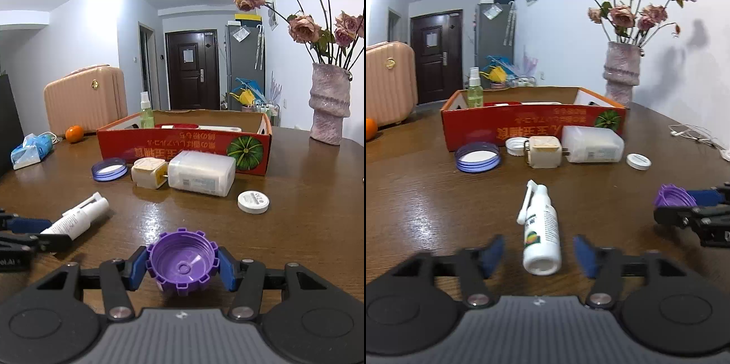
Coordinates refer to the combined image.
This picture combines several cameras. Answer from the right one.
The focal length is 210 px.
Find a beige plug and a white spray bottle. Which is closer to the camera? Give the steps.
Beige plug: pixel (544, 155), depth ≈ 27.3 cm
White spray bottle: pixel (541, 232), depth ≈ 14.9 cm
Comparison: 14.9 < 27.3
Answer: white spray bottle
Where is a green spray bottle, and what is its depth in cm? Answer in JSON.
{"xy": [473, 92], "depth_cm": 37.8}
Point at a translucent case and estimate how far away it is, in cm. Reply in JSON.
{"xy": [592, 147], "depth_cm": 28.3}
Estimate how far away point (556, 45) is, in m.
1.422
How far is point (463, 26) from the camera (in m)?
3.210
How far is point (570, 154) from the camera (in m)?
0.290
